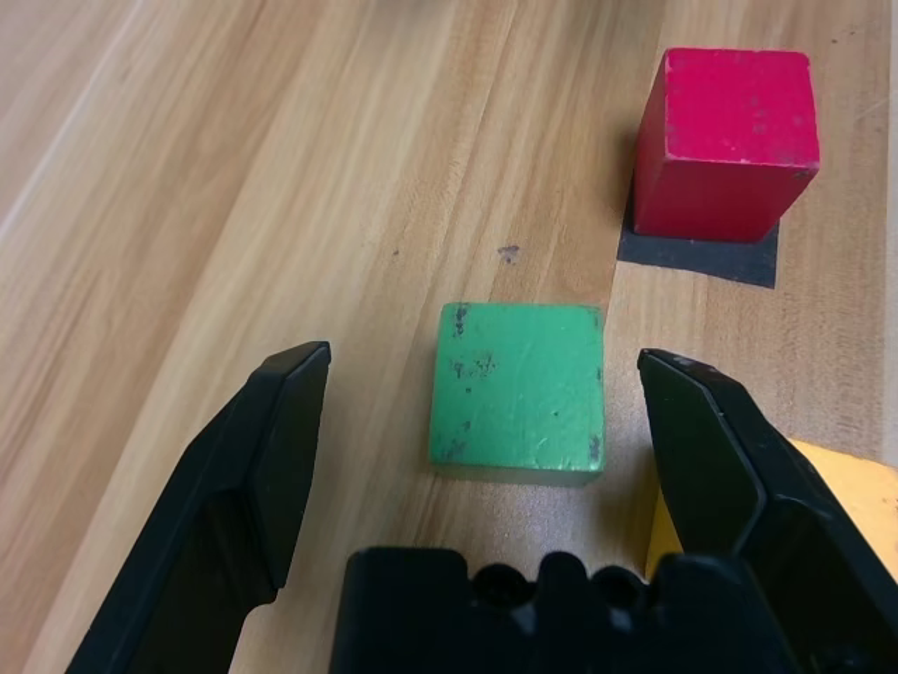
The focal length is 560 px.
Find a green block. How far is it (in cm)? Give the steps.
Location: (521, 386)
Edge pixels: (433, 384), (603, 391)
Size in the image = √((603 − 433)² + (391 − 384)²) = 170 px
Real size ≈ 4.0 cm
Distance from the camera = focal length × real size ÷ size in the image = 560 × 4.0 ÷ 170 = 13.2 cm
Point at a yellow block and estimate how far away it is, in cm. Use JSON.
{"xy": [858, 493], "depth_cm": 11.5}
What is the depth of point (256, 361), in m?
0.183
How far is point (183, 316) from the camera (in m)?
0.192
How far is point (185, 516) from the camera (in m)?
0.070
